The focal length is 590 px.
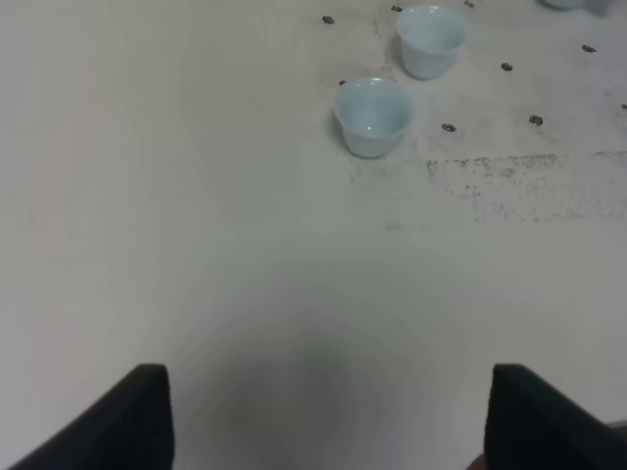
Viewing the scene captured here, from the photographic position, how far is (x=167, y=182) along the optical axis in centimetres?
40.5

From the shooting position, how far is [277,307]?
1.176 ft

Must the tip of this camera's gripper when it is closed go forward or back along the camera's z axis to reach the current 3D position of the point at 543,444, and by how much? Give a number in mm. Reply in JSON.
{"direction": "back", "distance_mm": 26}

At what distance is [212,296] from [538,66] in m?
0.33

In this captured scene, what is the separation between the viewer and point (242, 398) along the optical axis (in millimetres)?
328

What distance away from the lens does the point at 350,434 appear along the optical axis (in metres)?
0.32

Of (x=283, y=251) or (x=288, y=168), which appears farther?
(x=288, y=168)

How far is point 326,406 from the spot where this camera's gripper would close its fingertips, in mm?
214

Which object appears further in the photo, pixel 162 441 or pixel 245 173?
pixel 245 173

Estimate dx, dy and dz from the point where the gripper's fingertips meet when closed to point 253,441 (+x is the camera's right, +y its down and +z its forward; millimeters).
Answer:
(-38, 77, 192)

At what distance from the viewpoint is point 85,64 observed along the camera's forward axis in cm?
46.3

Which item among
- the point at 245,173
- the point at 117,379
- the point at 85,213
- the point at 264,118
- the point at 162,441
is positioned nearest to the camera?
the point at 162,441

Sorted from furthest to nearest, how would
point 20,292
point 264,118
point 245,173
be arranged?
point 264,118 > point 245,173 > point 20,292

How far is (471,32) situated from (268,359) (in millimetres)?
337

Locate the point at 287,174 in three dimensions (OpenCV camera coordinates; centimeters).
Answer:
(-2.2, -4.5, 41.5)

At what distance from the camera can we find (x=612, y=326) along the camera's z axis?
1.196 ft

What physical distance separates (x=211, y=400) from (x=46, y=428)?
0.278 ft

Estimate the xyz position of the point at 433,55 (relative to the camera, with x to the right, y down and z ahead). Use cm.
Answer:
(8.5, -13.6, 44.3)

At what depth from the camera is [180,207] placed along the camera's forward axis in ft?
1.29

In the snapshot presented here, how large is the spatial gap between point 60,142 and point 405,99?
241 mm

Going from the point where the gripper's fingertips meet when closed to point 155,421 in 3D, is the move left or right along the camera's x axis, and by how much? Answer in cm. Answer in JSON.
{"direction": "left", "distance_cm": 3.3}

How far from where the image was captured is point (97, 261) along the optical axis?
0.37 m

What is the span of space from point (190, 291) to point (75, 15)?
0.28 meters

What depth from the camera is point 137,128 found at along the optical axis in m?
0.43

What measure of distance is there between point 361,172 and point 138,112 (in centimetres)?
17.0

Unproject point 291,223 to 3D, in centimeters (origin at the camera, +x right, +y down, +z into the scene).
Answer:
(-1.8, -1.0, 39.2)
